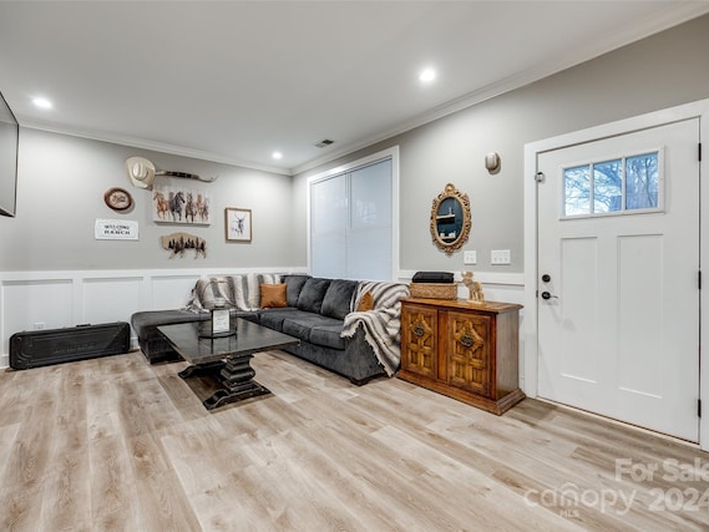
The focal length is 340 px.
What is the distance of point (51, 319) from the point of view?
12.7 feet

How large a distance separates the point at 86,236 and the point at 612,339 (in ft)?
17.9

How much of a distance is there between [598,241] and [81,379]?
15.2 feet

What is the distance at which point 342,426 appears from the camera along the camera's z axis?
2356 mm

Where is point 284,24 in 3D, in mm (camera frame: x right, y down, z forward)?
(-469, -1620, 2273)

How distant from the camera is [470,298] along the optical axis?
3.07 m

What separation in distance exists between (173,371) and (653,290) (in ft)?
13.5

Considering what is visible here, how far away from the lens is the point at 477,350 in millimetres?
2706

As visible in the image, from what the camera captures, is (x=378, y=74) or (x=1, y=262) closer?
(x=378, y=74)

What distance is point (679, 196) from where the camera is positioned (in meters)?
2.22

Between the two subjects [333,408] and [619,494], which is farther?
[333,408]

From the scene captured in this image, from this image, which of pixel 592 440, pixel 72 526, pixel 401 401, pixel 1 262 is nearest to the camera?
pixel 72 526

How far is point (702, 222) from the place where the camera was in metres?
2.14

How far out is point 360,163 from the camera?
4.52 m

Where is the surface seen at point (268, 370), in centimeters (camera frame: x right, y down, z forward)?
(-90, 109, 353)

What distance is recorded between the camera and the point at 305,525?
1.49m

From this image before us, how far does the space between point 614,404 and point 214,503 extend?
268cm

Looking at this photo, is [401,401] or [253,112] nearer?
[401,401]

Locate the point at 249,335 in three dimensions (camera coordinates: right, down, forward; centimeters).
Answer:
(-94, 63, 303)

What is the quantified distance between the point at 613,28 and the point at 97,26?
3479mm

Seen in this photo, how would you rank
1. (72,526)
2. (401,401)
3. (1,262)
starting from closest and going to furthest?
(72,526), (401,401), (1,262)

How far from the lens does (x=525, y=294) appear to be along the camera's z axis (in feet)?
9.56

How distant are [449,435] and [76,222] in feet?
15.3
